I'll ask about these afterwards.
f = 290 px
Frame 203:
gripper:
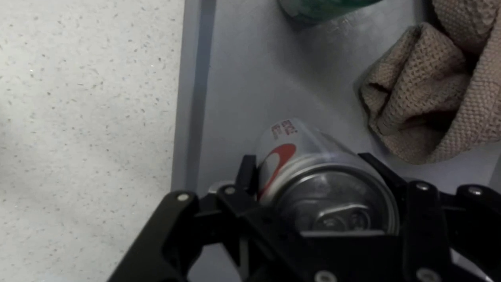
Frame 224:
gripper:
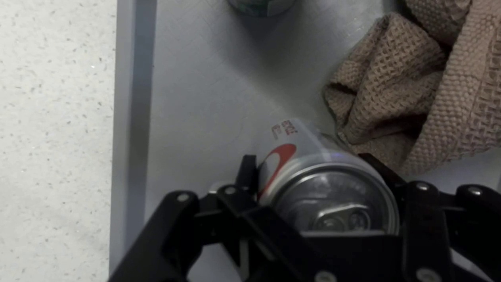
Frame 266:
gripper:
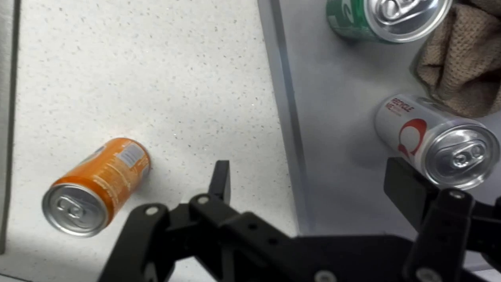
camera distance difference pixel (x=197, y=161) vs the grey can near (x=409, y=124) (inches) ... 3.9
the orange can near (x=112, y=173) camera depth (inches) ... 10.6
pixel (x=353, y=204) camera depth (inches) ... 13.9
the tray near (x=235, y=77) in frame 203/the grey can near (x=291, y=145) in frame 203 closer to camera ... grey can
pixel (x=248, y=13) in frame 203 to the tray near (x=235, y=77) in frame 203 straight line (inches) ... 1.9
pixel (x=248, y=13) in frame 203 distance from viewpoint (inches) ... 8.6
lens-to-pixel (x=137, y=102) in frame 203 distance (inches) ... 9.4
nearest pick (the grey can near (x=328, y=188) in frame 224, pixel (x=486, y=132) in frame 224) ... grey can near (x=328, y=188) in frame 224
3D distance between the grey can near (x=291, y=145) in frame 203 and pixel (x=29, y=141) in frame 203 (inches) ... 9.0
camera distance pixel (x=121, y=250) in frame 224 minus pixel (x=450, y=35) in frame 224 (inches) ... 2.7
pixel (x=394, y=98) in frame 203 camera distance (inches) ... 8.4
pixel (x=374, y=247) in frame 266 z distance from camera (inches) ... 3.5
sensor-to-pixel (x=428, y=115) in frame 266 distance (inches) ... 9.0
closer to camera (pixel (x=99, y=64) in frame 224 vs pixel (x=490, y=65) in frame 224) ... pixel (x=490, y=65) in frame 224
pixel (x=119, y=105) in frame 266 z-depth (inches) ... 12.5
